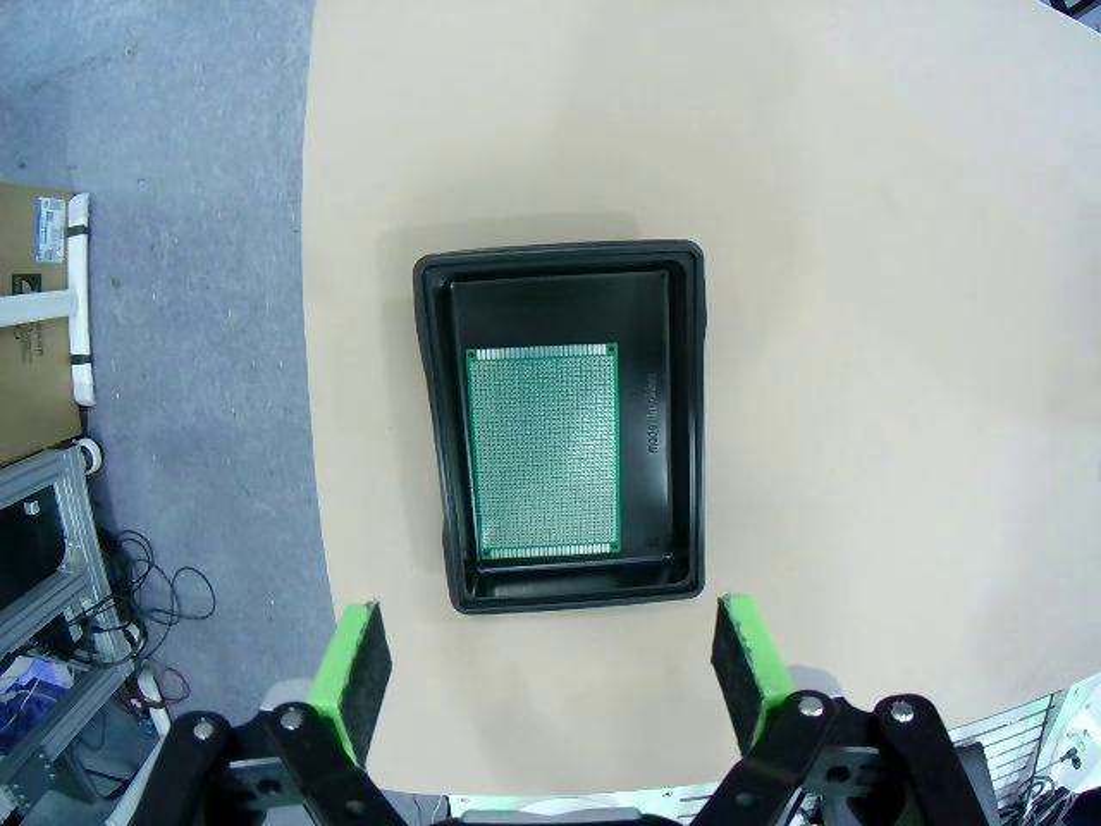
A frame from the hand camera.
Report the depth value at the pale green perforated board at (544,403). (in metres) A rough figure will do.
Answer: roughly 0.33 m
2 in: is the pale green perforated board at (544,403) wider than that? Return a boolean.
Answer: true
